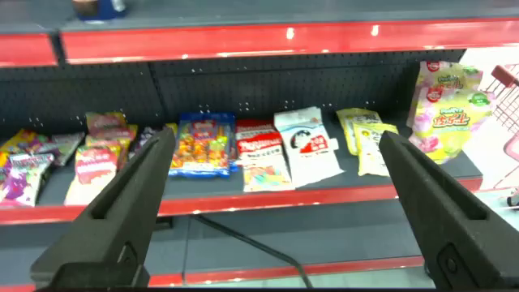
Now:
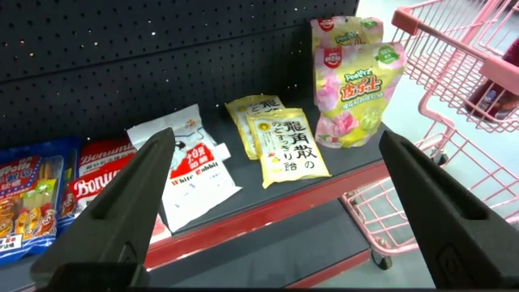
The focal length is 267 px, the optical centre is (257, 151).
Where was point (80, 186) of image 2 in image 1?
[243, 144]
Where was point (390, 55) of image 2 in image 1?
[482, 100]
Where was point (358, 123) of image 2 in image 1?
[442, 146]
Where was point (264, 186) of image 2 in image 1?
[359, 175]
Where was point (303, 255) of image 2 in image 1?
[364, 244]
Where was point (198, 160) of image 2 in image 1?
[318, 145]
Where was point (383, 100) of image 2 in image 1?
[467, 132]
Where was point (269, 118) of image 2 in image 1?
[370, 128]
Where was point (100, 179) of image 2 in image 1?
[256, 143]
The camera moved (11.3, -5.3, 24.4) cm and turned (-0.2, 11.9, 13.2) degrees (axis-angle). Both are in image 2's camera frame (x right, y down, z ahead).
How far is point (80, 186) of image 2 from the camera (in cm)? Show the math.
In image 1: (243, 144)
Lens distortion: small
With the camera's turn undone = (243, 144) rotated by (0.2, -11.9, -13.2) degrees = (185, 153)
Parallax in x = 185 - 80 = 105 px
Pixels from centre = 185 - 257 = -72 px
Depth = (focal length × move right - pixels from centre × move ahead) / parallax = (267 × 11.3 - (-72) × 24.4) / 105 = (3017.1 - (-1756.8)) / 105 = 4773.9 / 105 = 45.5 cm
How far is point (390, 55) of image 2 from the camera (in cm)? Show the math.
In image 1: (482, 100)
Lens distortion: small
With the camera's turn undone = (482, 100) rotated by (0.2, -11.9, -13.2) degrees = (386, 68)
Parallax in y = 68 - 55 = 13 px
Pixels from centre = 68 - 151 = -83 px
Depth = (focal length × move down - pixels from centre × move ahead) / parallax = (267 × (-5.3) - (-83) × 24.4) / 13 = (-1415.1 - (-2025.2)) / 13 = 610.1 / 13 = 46.9 cm
